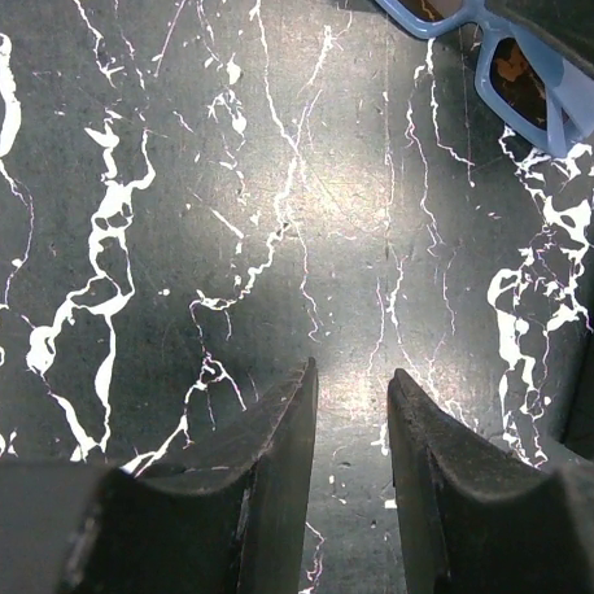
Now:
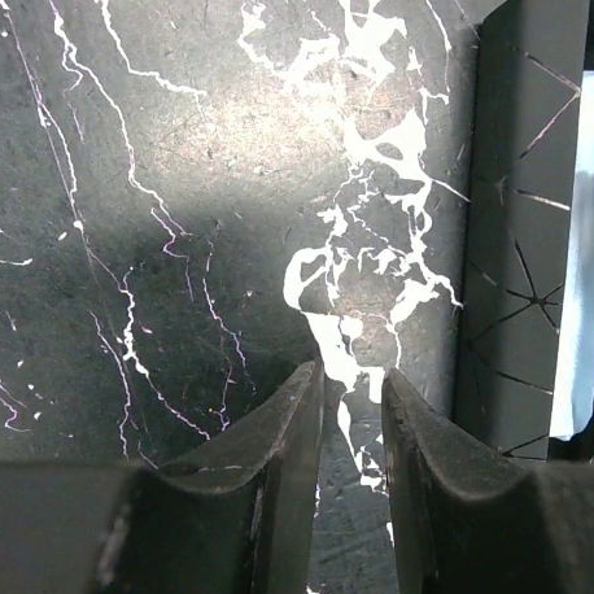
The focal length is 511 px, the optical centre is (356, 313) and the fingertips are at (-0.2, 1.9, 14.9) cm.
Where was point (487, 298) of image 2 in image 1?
out of view
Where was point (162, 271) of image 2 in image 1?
[423, 262]
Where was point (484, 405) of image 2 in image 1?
out of view
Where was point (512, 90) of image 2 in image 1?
out of view
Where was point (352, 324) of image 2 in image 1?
[522, 324]
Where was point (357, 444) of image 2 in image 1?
[507, 408]
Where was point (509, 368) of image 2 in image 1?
out of view
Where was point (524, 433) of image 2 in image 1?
out of view
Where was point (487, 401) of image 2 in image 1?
out of view
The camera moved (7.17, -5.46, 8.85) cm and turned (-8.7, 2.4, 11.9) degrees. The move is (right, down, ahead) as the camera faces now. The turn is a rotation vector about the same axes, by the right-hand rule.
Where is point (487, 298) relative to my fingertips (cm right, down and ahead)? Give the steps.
In image 1: out of view, so can't triangulate
Depth ≈ 16.7 cm
Right of the camera = (x - centre x) * depth / focal length = (487 - 356) * 16.7 / 511 = 4.3 cm
Down from the camera = (y - centre y) * depth / focal length = (298 - 313) * 16.7 / 511 = -0.5 cm
Offset = (right, down, depth) - fingertips = (4.3, -0.5, 16.7) - (-0.2, 1.9, 14.9) = (4.5, -2.4, 1.8) cm
Between the fingers? no
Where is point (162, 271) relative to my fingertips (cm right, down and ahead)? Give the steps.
In image 1: (423, 262)
Lens distortion: small
Without the rotation = (423, 262) rotated by (8.7, -2.4, -11.9) degrees = (383, 172)
Shift in x = 383 - 162 = 221 px
Pixels from centre = 383 - 356 = 27 px
Depth = (focal length * move right - pixels from centre * move ahead) / shift = (511 * 7.17 - 27 * 8.85) / 221 = (3663.87 - 238.95) / 221 = 3424.92 / 221 = 15.5 cm
Right of the camera = (x - centre x) * depth / focal length = (162 - 356) * 15.5 / 511 = -5.9 cm
Down from the camera = (y - centre y) * depth / focal length = (271 - 313) * 15.5 / 511 = -1.3 cm
Offset = (right, down, depth) - fingertips = (-5.9, -1.3, 15.5) - (-0.2, 1.9, 14.9) = (-5.7, -3.2, 0.6) cm
Between the fingers? no
